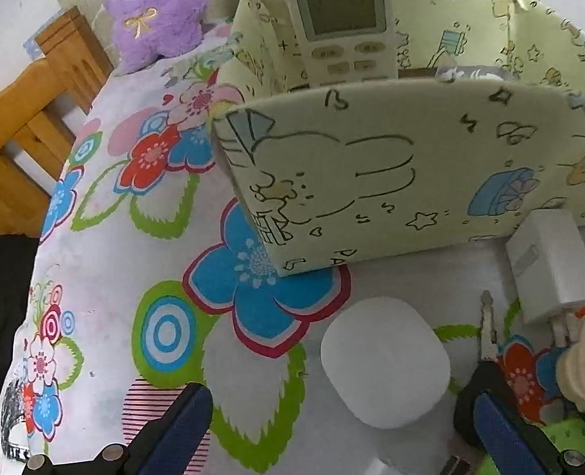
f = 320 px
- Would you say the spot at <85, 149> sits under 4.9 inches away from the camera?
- no
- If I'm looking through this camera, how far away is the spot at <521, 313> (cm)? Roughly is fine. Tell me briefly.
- Along the camera's viewing axis, the spot at <521, 313> is 12 centimetres out.
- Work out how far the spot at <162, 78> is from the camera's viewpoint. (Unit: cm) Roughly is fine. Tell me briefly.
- The spot at <162, 78> lies at roughly 31 centimetres from the camera.
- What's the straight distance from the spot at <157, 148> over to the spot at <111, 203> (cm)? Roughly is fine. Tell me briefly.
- The distance of the spot at <157, 148> from the spot at <111, 203> is about 6 centimetres.
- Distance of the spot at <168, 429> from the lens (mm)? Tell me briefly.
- From the viewpoint of this photo, the spot at <168, 429> is 76 millimetres away.
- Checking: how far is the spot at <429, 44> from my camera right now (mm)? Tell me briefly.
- From where the picture was taken, the spot at <429, 44> is about 179 millimetres away.
